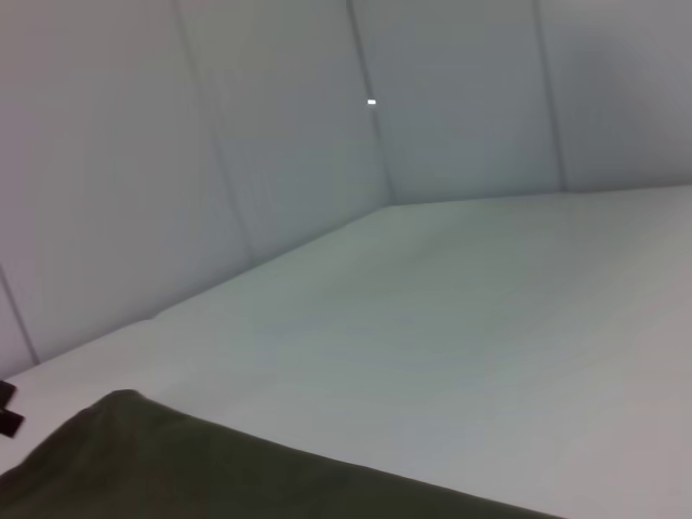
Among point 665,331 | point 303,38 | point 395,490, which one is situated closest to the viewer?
point 395,490

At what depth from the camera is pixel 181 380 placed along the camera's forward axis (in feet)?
2.326

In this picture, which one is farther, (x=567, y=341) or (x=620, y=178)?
(x=620, y=178)

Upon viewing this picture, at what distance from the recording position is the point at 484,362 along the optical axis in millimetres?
572

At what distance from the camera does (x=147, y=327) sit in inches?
37.18

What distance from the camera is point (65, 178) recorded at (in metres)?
0.925

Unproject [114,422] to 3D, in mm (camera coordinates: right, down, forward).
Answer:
(-228, 154, 632)

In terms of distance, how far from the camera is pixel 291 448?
50.3 cm

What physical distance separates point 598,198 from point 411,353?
1.839ft

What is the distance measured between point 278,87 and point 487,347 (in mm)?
762

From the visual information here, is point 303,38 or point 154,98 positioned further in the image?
point 303,38

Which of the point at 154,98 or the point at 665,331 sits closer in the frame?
the point at 665,331

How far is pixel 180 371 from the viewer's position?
0.737 m

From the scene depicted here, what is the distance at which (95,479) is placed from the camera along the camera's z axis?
530mm

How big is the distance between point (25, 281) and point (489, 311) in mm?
616

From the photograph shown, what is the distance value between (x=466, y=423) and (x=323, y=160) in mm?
869

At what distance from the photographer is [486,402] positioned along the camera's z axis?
0.505m

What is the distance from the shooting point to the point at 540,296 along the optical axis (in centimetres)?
69.5

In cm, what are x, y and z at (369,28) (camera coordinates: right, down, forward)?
(3.3, -45.8, 129.4)

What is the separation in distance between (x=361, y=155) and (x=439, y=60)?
0.819 feet

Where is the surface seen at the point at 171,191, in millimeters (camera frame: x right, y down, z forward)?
(-287, -111, 1045)

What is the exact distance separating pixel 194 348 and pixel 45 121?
388mm

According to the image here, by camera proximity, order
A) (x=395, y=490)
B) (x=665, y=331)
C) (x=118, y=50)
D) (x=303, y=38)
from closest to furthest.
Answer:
(x=395, y=490), (x=665, y=331), (x=118, y=50), (x=303, y=38)
